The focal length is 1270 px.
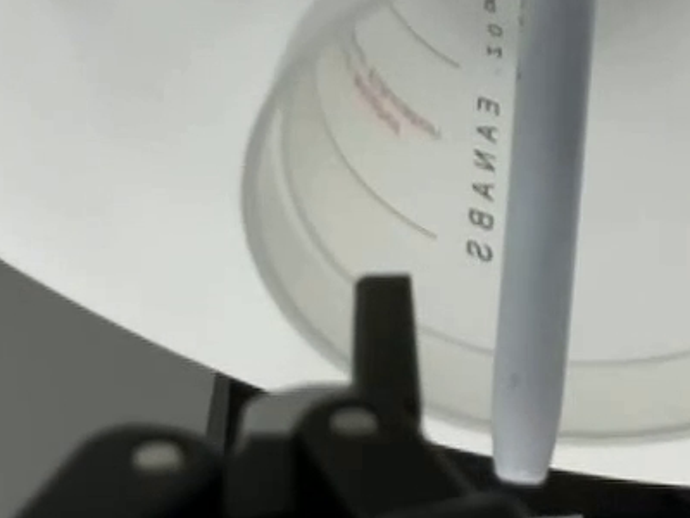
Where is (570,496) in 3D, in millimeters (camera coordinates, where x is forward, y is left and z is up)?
(1710, -303, -318)

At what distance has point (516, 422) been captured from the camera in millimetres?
179

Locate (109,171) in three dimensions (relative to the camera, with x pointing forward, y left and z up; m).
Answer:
(0.330, 0.061, 0.023)

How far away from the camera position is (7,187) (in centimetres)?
33.7

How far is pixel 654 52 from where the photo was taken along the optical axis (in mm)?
253

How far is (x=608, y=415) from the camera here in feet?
0.66

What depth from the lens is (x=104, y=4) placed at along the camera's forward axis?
11.33 inches

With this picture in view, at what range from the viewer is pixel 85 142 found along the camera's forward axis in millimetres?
323

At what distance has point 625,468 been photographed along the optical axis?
408 mm

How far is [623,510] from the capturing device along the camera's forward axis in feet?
5.65

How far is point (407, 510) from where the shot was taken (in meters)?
0.10

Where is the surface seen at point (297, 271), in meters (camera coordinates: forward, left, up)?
(0.181, 0.007, -0.002)
